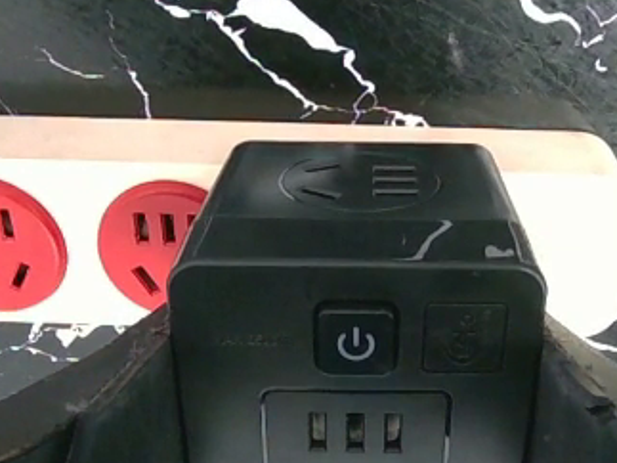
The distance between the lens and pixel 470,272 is 113 mm.
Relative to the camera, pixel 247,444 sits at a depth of 128 mm.
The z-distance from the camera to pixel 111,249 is 182 mm.
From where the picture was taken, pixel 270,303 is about 117 mm away.
